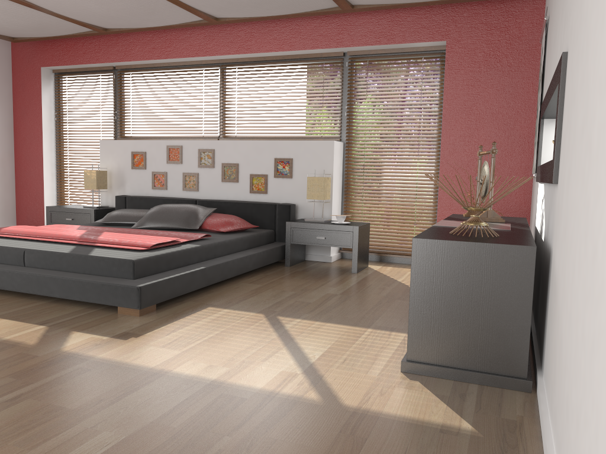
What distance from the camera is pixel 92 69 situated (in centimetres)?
643

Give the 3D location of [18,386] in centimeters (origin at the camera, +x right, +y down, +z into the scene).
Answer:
(-114, 64, 209)

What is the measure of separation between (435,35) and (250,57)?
6.47 ft

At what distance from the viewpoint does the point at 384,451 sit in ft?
5.49

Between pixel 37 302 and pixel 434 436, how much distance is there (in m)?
2.70

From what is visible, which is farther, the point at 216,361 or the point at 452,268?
the point at 216,361

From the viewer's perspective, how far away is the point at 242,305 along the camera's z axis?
3.44m

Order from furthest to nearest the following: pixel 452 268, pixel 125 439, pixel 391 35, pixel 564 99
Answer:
pixel 391 35, pixel 452 268, pixel 564 99, pixel 125 439

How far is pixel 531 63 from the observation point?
14.8 ft

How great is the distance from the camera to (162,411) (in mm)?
1910

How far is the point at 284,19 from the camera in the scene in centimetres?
529

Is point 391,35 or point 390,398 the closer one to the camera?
point 390,398

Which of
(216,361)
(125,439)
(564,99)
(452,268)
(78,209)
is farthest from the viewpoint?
(78,209)

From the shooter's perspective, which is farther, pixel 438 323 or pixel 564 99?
pixel 438 323

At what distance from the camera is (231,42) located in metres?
5.53

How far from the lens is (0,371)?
7.33 ft

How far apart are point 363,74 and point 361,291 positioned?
2.43 metres

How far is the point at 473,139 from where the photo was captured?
4.73 meters

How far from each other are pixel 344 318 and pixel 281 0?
2812mm

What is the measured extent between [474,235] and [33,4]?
4605 mm

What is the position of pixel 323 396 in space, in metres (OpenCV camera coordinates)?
(0.08, 0.67, 2.07)

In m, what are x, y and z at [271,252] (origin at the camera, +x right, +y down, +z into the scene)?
(-0.28, 0.23, 4.76)

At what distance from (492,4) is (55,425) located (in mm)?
4566
